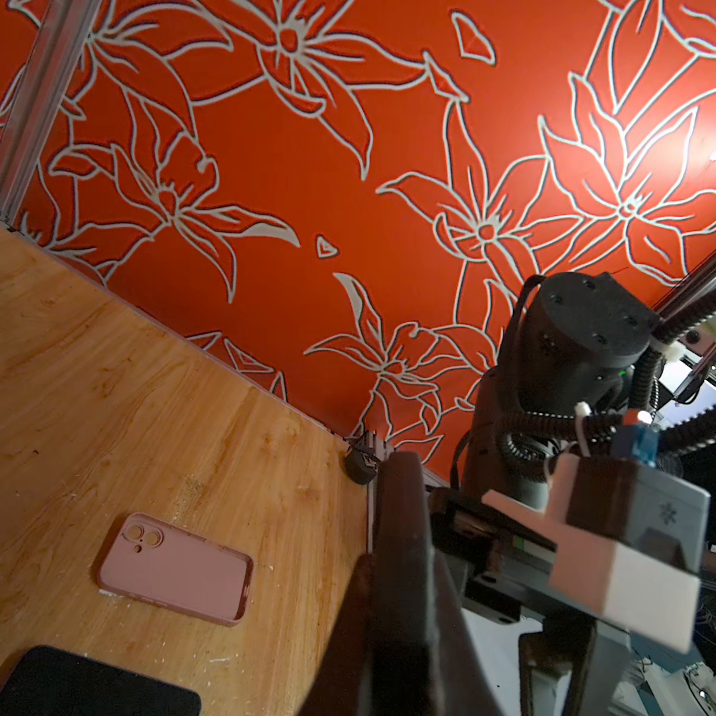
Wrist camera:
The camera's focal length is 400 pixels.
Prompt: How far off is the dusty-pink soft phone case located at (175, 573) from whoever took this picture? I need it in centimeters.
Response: That's 42.0 cm.

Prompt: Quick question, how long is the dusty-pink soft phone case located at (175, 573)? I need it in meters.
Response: About 0.152 m.

